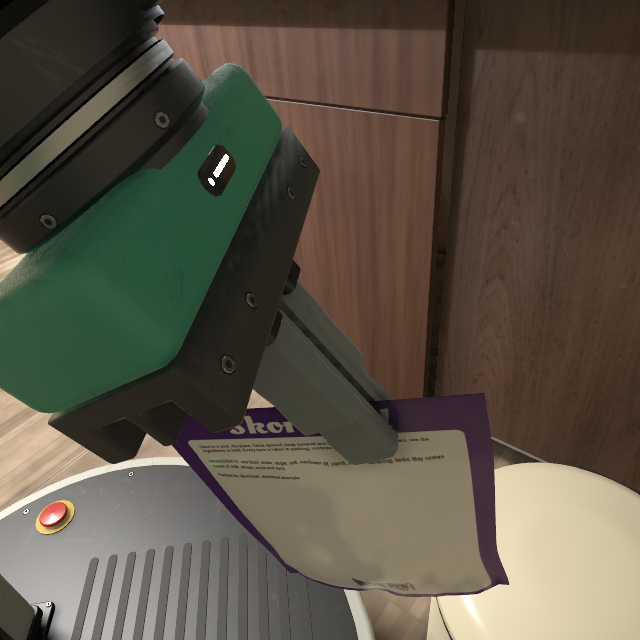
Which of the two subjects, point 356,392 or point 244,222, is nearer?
point 244,222

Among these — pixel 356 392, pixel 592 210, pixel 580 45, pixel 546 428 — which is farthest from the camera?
pixel 546 428

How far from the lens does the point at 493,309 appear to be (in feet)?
2.518

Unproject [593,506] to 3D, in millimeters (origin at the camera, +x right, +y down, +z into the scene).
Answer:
(258, 176, 475)

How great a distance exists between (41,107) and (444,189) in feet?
4.395

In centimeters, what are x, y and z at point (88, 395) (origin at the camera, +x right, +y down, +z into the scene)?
(-4.9, 1.6, 10.7)

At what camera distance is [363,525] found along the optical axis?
0.775 feet

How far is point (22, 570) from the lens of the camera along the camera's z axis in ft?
1.941

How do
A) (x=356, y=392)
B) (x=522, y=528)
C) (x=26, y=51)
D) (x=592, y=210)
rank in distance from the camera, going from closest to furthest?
(x=26, y=51) → (x=356, y=392) → (x=522, y=528) → (x=592, y=210)

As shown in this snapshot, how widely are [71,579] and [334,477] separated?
519 millimetres

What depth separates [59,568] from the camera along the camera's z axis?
590 millimetres

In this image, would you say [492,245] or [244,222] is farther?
[492,245]

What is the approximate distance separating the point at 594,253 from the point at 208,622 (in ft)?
2.029

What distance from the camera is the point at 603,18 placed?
500 mm

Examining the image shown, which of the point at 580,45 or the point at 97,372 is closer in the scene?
the point at 97,372

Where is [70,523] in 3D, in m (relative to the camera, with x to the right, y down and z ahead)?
(-0.315, 0.257, 0.636)

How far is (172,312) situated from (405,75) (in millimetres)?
622

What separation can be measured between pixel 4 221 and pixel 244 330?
0.056 m

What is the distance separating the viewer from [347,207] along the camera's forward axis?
80.0 cm

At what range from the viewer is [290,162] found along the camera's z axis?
6.48 inches

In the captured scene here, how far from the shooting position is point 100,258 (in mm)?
89

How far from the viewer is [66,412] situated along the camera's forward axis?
0.378 ft

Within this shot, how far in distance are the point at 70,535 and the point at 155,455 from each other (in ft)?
1.413
